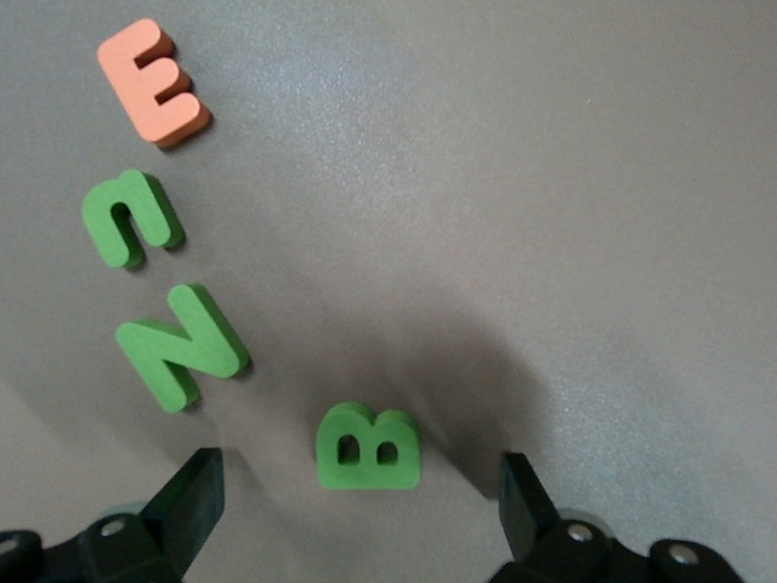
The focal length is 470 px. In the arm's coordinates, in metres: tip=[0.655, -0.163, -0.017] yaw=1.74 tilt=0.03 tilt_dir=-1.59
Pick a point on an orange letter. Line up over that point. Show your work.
Orange letter: at (149, 84)
Spot straight below the gripper: (362, 474)
Gap right in the picture ≈ -0.057 m
Gap up in the picture ≈ 0.126 m
Picture right, in the arm's axes = (cos(yaw), sin(yaw)) = (cos(1.74), sin(1.74)) = (-0.168, 0.986)
Picture up, in the arm's axes = (-sin(yaw), cos(yaw)) = (-0.986, -0.168)
Move = gap right · picture right + gap up · picture up = -0.057 · (-0.168, 0.986) + 0.126 · (-0.986, -0.168) = (-0.115, -0.077) m
Target = tip + move = (0.655, -0.163) + (-0.115, -0.077) = (0.540, -0.240) m
Distance to move = √((-0.115)² + (-0.077)²) = 0.138 m
Lined up before the move (within 0.02 m)? 0.138 ≥ 0.02, so no
